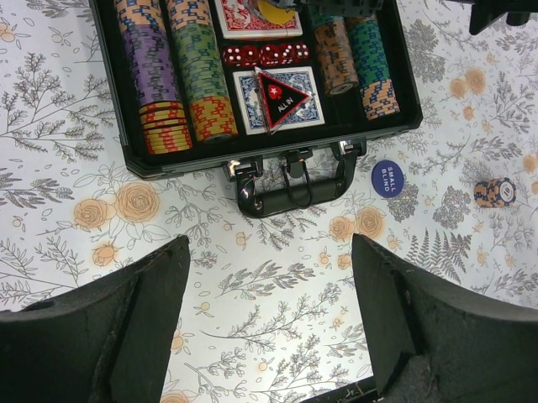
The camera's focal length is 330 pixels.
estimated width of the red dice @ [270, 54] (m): 0.023
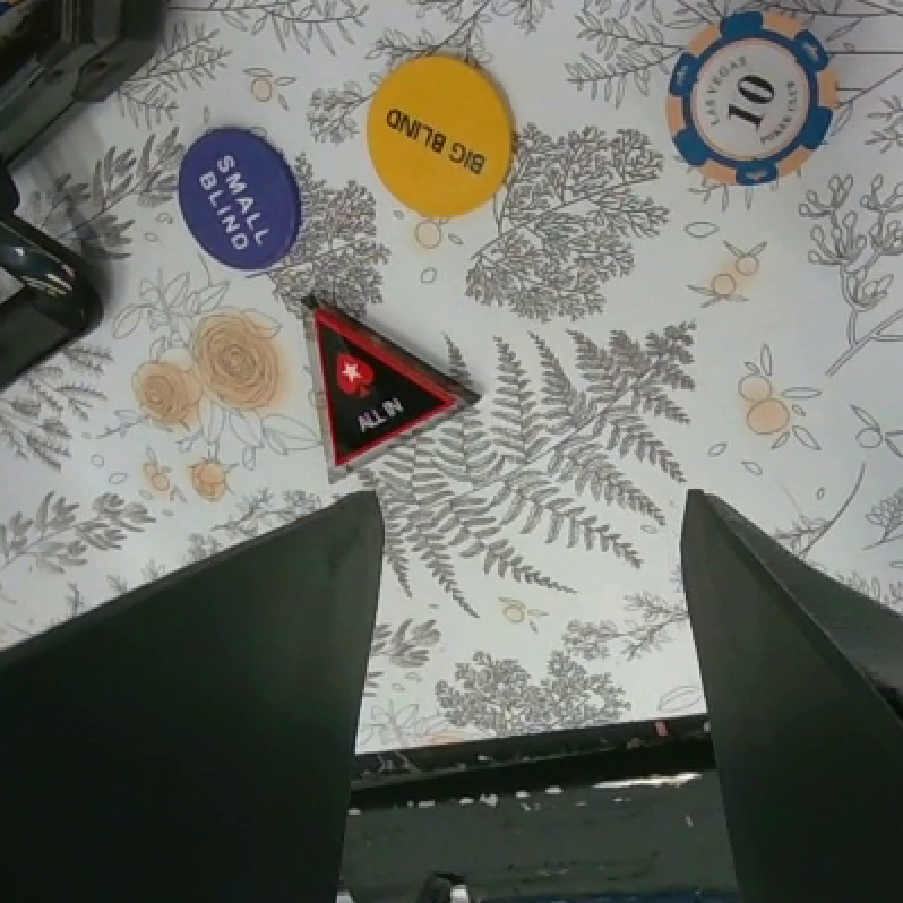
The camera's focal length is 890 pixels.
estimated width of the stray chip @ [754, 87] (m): 0.040
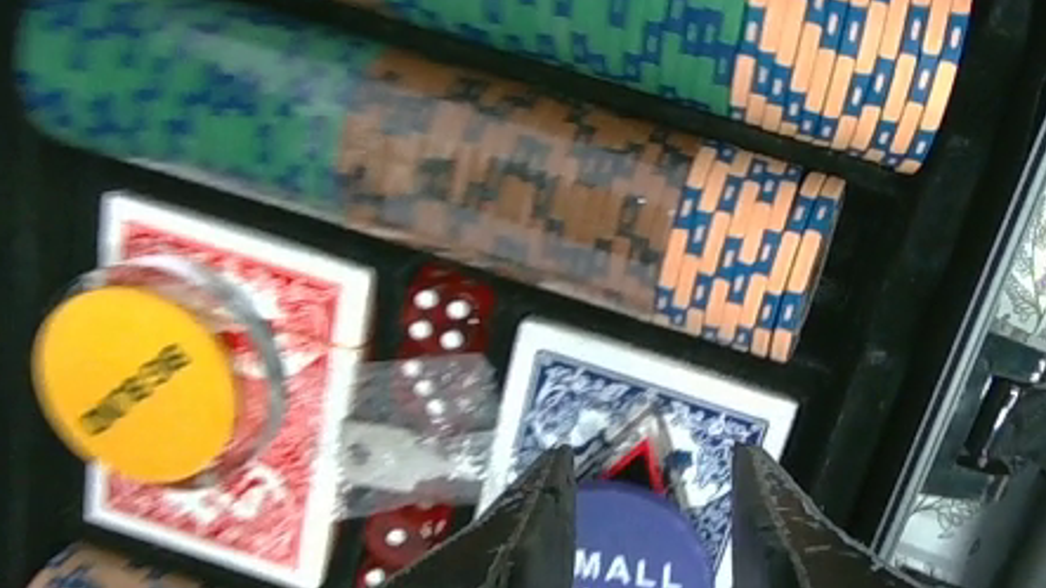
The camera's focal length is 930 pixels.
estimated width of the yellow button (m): 0.050
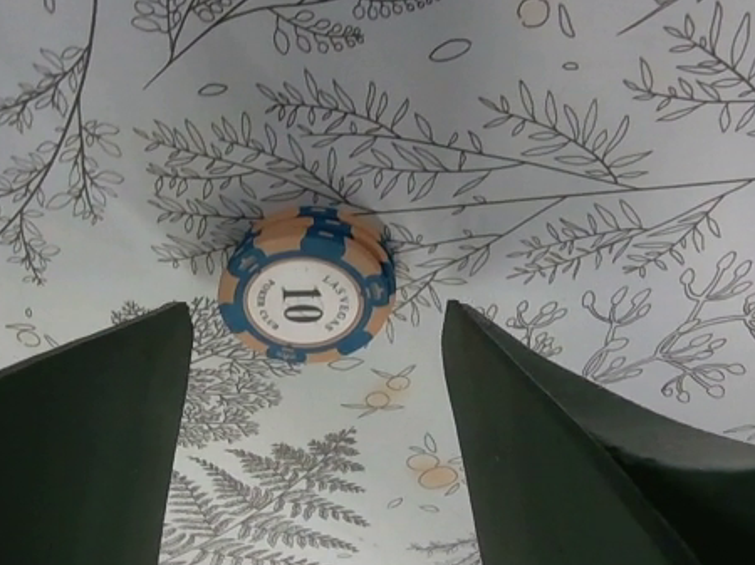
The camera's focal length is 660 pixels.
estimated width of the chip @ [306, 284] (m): 0.040
